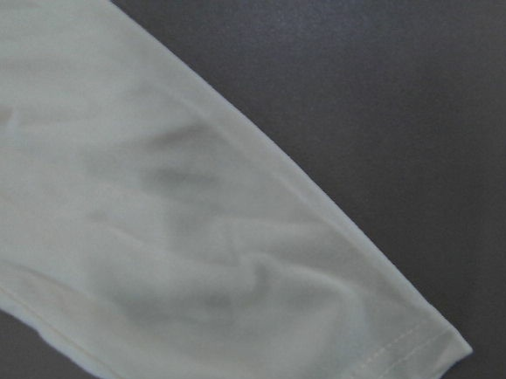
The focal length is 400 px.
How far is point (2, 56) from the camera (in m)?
0.153
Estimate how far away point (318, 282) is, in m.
0.151
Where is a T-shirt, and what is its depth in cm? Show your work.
Location: (173, 253)
Edge pixels: (72, 360), (268, 138)
Size in the image = √((268 − 72)² + (360 − 138)²) = 296 px
True size ≈ 11.4 cm
Depth = focal length × true size / size in the image = 400 × 11.4 / 296 = 15.4 cm
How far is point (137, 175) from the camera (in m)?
0.152
